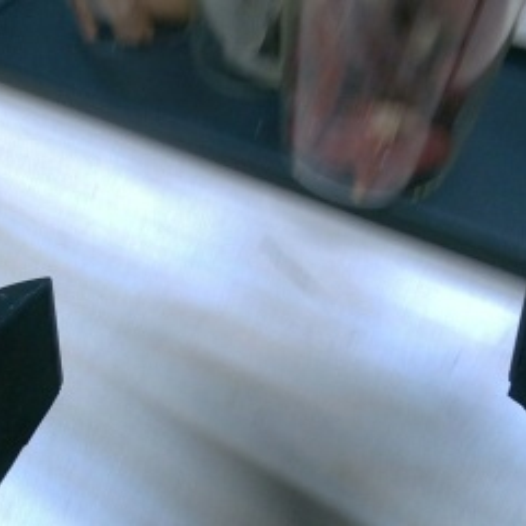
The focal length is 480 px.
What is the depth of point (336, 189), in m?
0.164
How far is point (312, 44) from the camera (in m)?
0.129
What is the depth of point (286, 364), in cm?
15.5
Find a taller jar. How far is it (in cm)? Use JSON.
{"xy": [397, 60], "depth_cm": 12.0}
